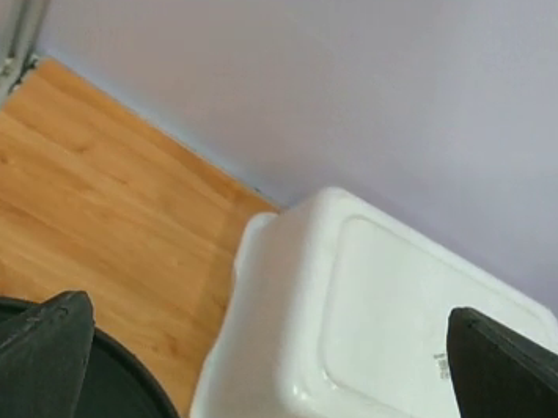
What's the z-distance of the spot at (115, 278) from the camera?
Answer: 0.649 m
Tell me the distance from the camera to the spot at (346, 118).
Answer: 0.691 m
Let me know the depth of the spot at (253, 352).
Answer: 0.585 m
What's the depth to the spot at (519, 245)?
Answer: 0.765 m
